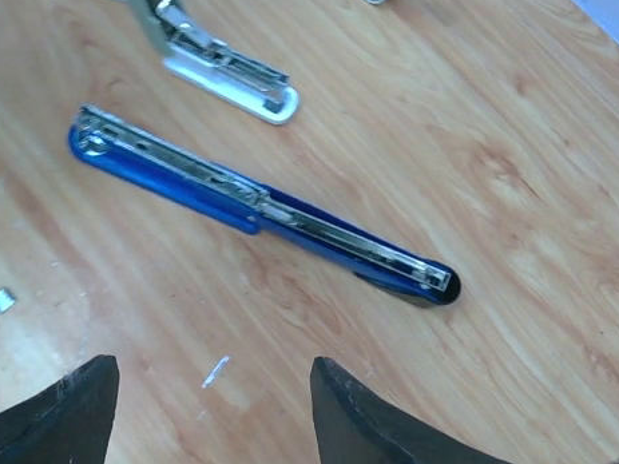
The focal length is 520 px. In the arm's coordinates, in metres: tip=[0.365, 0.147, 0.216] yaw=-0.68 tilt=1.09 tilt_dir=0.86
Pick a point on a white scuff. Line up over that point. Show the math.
White scuff: at (219, 365)
Spot straight below the gripper: (205, 397)
Error right in the picture ~ 0.009 m
Error up in the picture ~ 0.021 m
Picture right, in the arm's axes = (cos(yaw), sin(yaw)) = (cos(-0.68), sin(-0.68)) = (0.778, -0.629)
Picture up, in the arm's axes = (-sin(yaw), cos(yaw)) = (0.629, 0.778)
Move = error right * picture right + error up * picture up = 0.009 * (0.778, -0.629) + 0.021 * (0.629, 0.778) = (0.020, 0.011) m
New position = tip + move = (0.365, 0.147) + (0.020, 0.011) = (0.385, 0.158) m
Distance to move = sqrt(0.020**2 + 0.011**2) = 0.023 m
Lined up before the move (within 0.02 m)? 0.023 >= 0.02, so no
